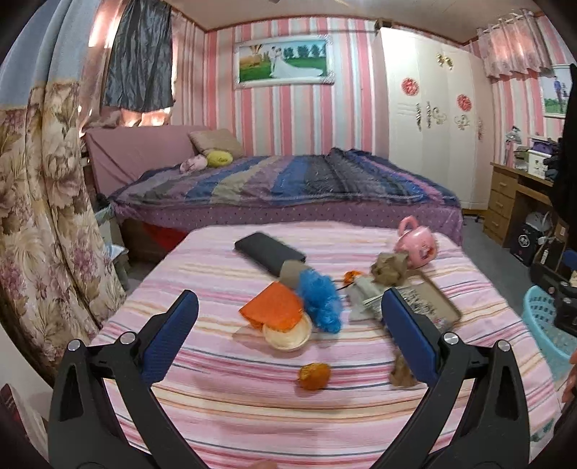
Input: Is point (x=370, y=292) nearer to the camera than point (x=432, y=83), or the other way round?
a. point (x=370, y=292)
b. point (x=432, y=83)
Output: a
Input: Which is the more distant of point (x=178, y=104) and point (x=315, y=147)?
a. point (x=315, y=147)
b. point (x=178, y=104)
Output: a
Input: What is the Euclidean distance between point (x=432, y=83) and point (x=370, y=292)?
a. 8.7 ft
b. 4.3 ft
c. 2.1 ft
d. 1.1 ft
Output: a
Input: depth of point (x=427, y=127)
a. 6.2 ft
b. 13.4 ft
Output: a
